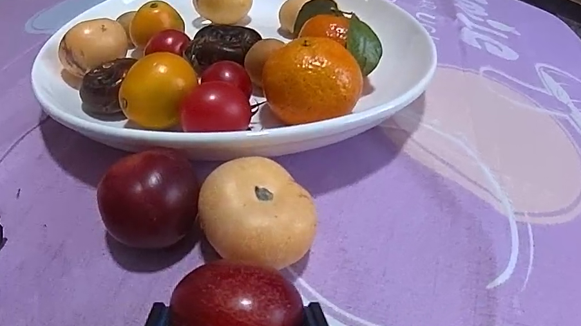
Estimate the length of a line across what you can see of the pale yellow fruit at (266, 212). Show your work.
Real span ≈ 4.2 cm
Edge pixels: (199, 199), (316, 222)
Span in the image = √((316 − 199)² + (222 − 199)²) = 119 px
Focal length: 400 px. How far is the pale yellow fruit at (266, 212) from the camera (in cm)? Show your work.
Distance from the camera = focal length × real span ÷ span in the image = 400 × 4.2 ÷ 119 = 14.1 cm
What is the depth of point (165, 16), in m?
0.233
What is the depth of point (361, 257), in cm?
15.3
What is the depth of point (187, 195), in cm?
14.4
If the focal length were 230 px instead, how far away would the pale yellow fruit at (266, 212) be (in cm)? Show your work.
Distance from the camera = focal length × real span ÷ span in the image = 230 × 4.2 ÷ 119 = 8.1 cm
